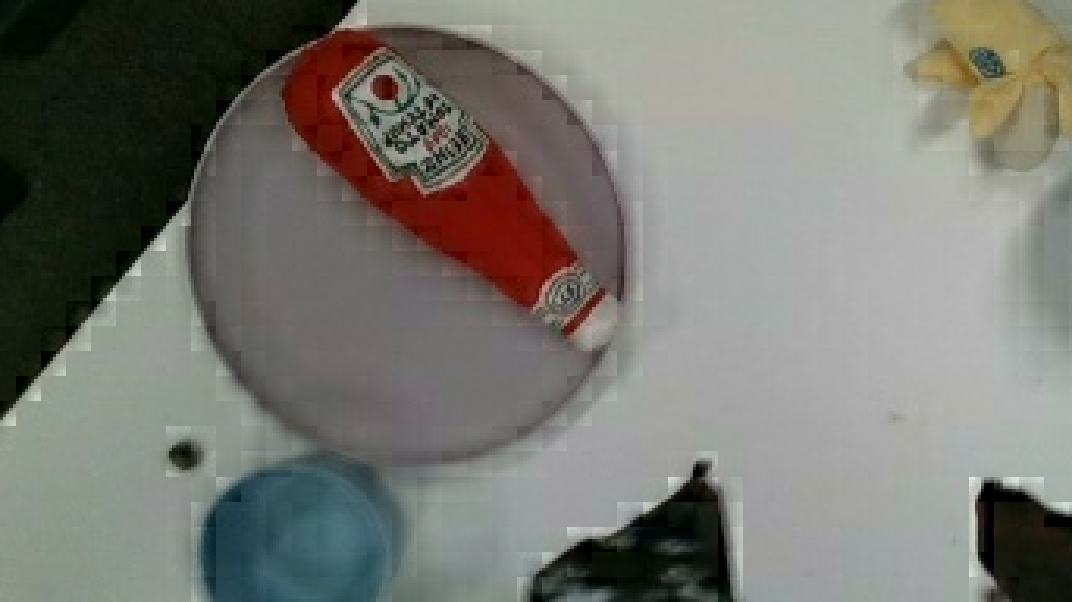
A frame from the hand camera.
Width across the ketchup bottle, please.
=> 6.6 cm.
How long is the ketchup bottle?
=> 22.8 cm.
